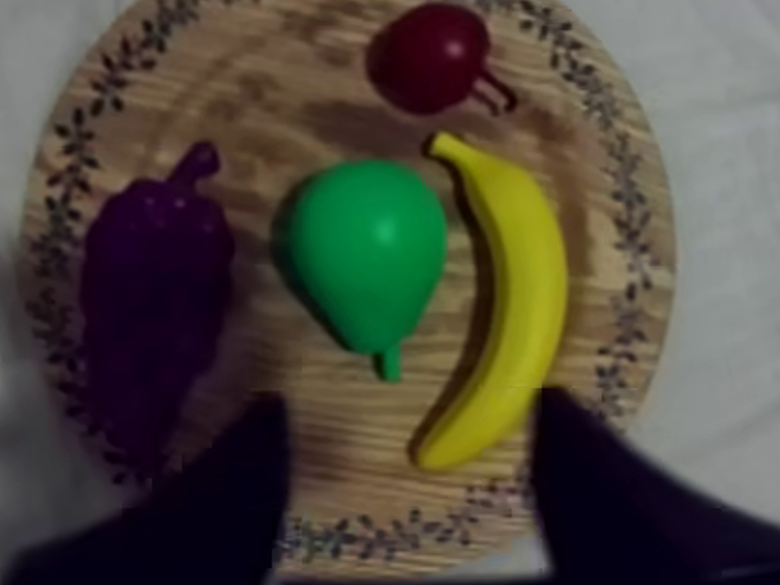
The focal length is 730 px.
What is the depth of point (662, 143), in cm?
38.3
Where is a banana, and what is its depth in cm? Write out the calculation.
Location: (486, 411)
Opposite edges: (487, 447), (500, 157)
Size in the image = √((500 - 487)² + (447 - 157)²) = 290 px
Real size ≈ 13.6 cm
Depth = focal length · real size / size in the image = 730 · 13.6 / 290 = 34.2 cm
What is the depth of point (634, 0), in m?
0.39
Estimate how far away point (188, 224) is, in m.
0.29
